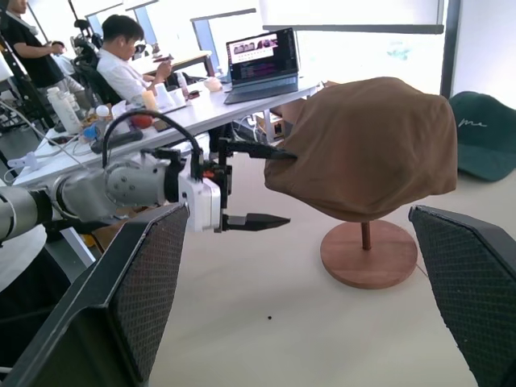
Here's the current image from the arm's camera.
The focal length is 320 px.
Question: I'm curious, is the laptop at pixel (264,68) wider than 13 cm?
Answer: yes

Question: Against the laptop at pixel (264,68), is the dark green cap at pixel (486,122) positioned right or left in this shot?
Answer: right

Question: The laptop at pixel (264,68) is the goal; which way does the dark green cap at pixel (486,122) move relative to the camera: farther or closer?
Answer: farther

